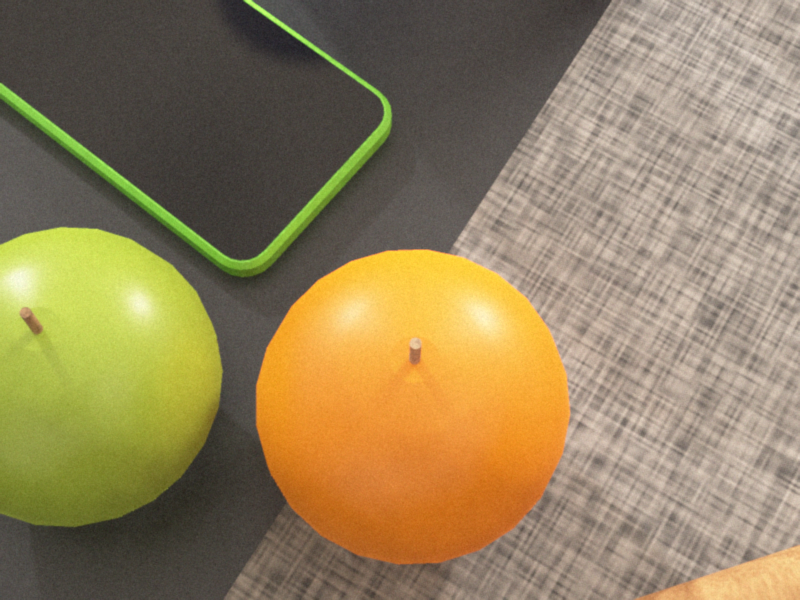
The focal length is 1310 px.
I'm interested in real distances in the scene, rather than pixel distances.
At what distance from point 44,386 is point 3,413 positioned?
0.035 feet

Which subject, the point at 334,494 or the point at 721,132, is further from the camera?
the point at 721,132

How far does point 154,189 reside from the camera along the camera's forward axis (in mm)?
363

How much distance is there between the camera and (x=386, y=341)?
28.3 centimetres

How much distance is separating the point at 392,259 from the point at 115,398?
7.0cm

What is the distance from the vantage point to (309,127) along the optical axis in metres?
0.37

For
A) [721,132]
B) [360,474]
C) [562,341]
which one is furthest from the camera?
[721,132]

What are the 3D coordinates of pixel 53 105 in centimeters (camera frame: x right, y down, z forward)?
(-9.9, -5.6, 37.3)

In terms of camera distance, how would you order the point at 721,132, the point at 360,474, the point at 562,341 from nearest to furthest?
1. the point at 360,474
2. the point at 562,341
3. the point at 721,132

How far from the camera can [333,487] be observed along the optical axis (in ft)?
0.93

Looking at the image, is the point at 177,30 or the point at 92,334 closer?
the point at 92,334

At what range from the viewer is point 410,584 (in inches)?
13.05

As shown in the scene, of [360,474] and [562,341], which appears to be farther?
[562,341]

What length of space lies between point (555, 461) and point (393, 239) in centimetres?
9.4

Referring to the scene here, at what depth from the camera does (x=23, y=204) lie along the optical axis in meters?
0.37

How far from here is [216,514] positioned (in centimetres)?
33.8

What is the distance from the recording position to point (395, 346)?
28.2 cm

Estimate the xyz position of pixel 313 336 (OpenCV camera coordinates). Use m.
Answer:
(-0.019, 0.008, 0.289)

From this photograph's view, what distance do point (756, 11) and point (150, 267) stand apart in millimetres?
205

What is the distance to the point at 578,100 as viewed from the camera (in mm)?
383

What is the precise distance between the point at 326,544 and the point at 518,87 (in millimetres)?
145

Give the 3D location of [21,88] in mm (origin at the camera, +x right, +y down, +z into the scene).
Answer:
(-109, -61, 375)

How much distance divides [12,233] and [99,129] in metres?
0.04
